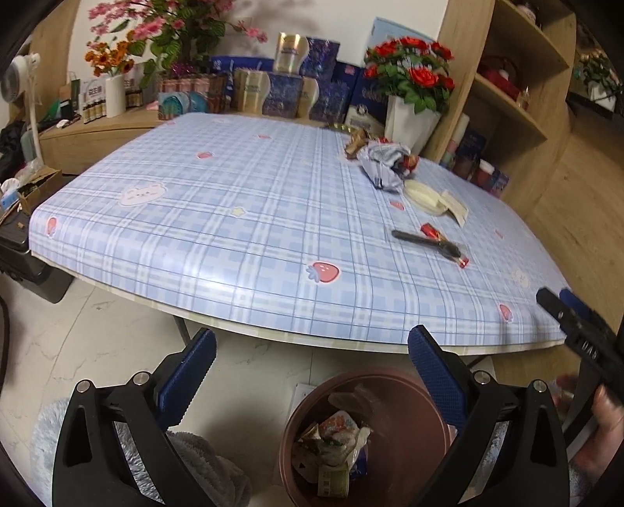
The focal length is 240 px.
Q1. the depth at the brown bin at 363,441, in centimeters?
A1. 40.6cm

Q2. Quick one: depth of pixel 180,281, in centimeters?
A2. 18.8cm

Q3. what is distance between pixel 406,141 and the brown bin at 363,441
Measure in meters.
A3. 0.820m

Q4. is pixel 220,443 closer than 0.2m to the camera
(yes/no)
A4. No

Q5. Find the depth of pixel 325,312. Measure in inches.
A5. 7.9in

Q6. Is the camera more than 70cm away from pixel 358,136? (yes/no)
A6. No

